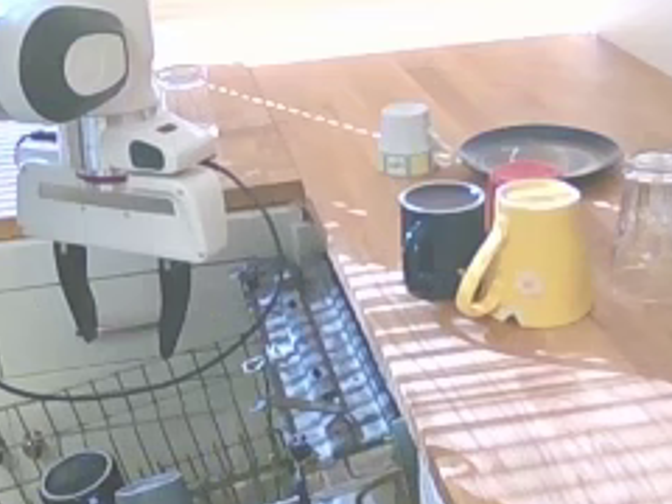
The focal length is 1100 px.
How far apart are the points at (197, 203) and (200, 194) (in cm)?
0.8
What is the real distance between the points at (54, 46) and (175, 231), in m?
0.195
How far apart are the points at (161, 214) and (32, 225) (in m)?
0.143
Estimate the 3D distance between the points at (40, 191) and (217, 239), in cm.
17.3
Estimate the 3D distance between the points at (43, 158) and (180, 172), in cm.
14.1
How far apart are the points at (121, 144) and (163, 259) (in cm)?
10.9
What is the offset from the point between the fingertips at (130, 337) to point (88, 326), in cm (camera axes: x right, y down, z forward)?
-4.0, -0.9, 0.8
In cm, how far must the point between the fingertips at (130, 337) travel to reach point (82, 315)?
4.8
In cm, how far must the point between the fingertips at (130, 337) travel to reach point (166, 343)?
5.0
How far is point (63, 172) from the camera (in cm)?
94.4
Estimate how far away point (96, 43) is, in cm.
81.6
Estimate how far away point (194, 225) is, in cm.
89.5
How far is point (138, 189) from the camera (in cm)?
91.4
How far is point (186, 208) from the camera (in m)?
0.891
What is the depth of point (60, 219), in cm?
96.2
